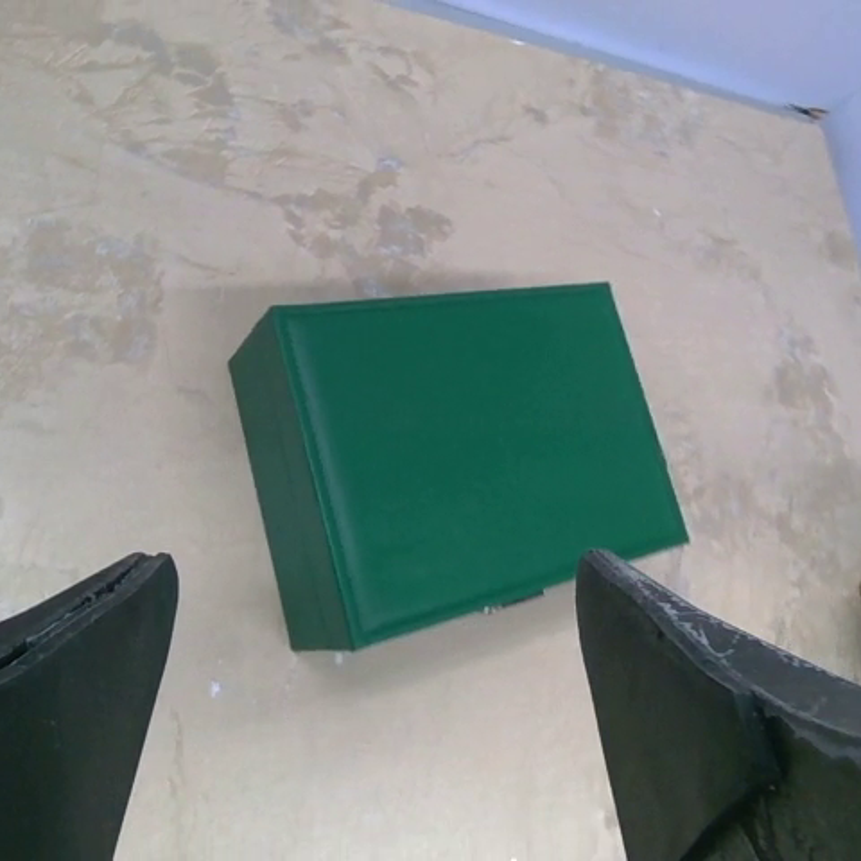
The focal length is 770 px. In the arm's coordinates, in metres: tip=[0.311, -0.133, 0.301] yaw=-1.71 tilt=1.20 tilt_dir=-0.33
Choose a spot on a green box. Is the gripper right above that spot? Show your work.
Green box: at (456, 461)
Going straight down, the gripper lands at: (142, 647)
Offset right in the image ≈ 0.134 m
Offset up in the image ≈ 0.094 m
Image right, in the arm's axes = (cos(yaw), sin(yaw)) = (cos(-1.71), sin(-1.71)) = (-0.139, -0.990)
Image up, in the arm's axes = (-sin(yaw), cos(yaw)) = (0.990, -0.139)
Move = offset right × image right + offset up × image up = 0.134 × (-0.139, -0.990) + 0.094 × (0.990, -0.139) = (0.074, -0.146) m
Goal = tip + move = (0.311, -0.133) + (0.074, -0.146) = (0.385, -0.279) m
Distance to move = √(0.074² + (-0.146)²) = 0.164 m
Lined up (within 0.02 m)? 0.164 ≥ 0.02, so no
